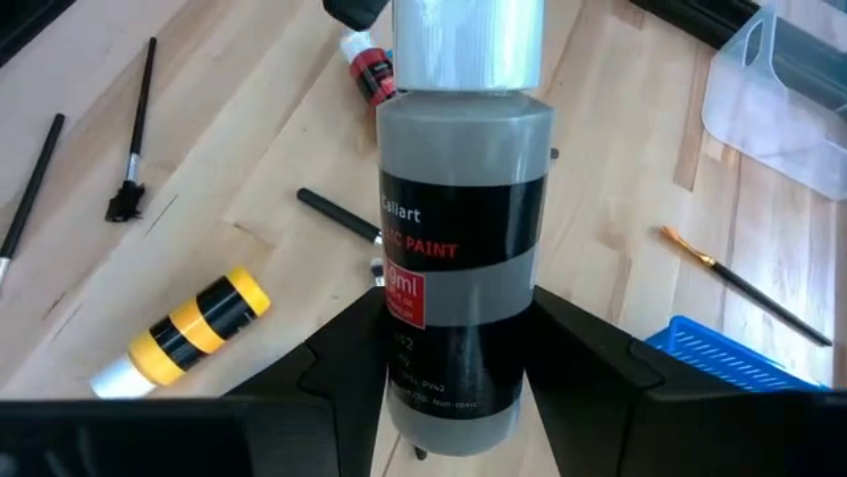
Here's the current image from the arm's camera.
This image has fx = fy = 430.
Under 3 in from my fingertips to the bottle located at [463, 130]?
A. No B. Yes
B. Yes
